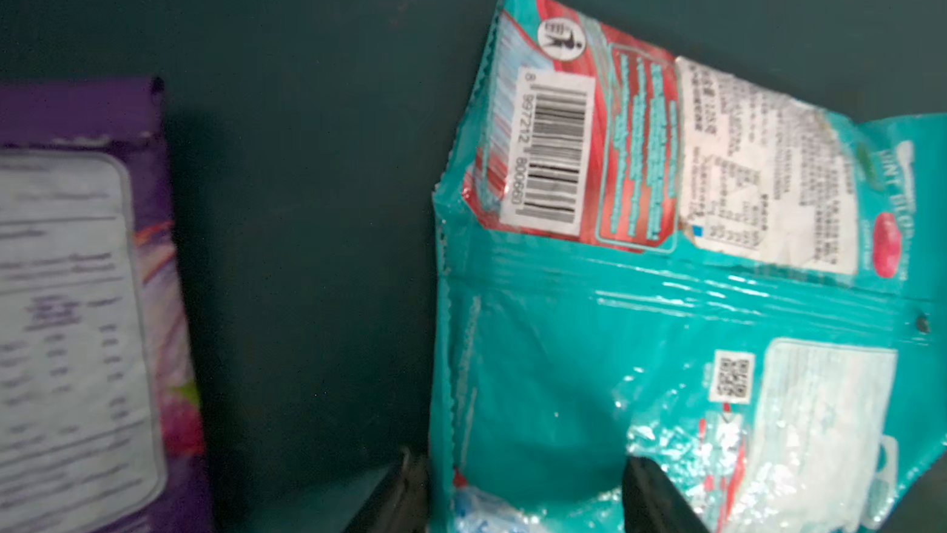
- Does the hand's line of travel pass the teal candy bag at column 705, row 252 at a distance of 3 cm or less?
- nope
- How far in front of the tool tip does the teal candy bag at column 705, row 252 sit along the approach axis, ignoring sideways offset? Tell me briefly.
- The teal candy bag at column 705, row 252: 2.1 cm.
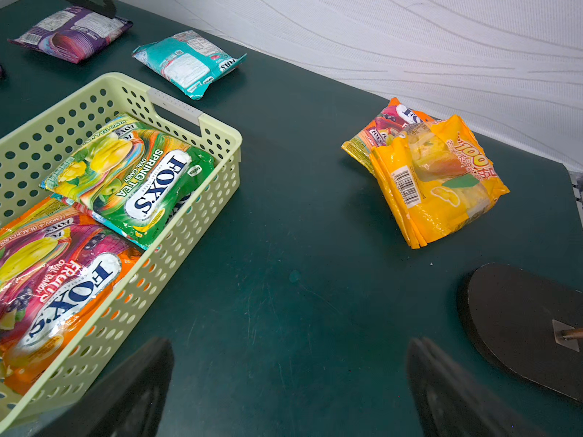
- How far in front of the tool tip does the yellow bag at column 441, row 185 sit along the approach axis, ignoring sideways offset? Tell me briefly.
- The yellow bag at column 441, row 185: 23.8 cm.
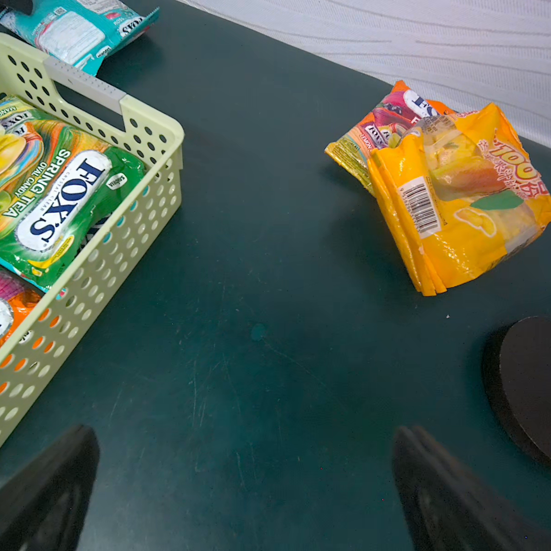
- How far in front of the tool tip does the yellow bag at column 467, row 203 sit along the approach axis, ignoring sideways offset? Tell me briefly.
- The yellow bag at column 467, row 203: 21.6 cm.
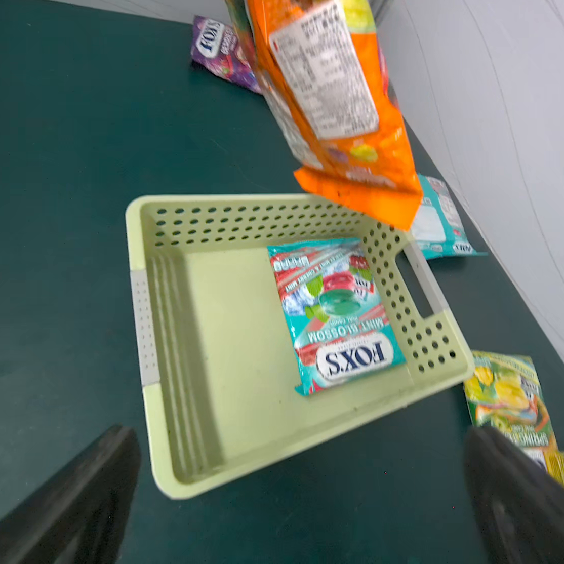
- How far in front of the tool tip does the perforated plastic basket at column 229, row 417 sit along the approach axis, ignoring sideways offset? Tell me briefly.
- The perforated plastic basket at column 229, row 417: 15.3 cm.
